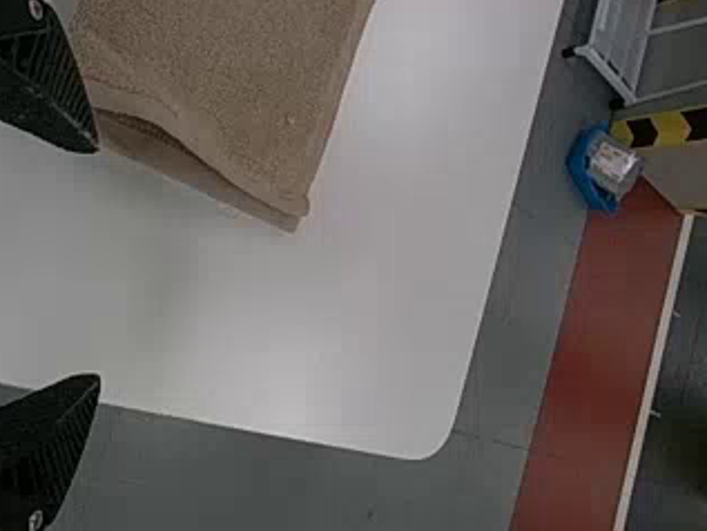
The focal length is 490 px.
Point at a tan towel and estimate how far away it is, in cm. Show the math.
Position in the image: (215, 70)
Endpoints: (72, 32), (336, 115)
Size in the image = √((336 − 72)² + (115 − 32)²) = 277 px
Physical size ≈ 16.4 cm
Depth = focal length × physical size ÷ size in the image = 490 × 16.4 ÷ 277 = 29.0 cm
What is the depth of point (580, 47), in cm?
179.3
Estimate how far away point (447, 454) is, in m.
1.619
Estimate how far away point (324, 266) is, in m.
0.342
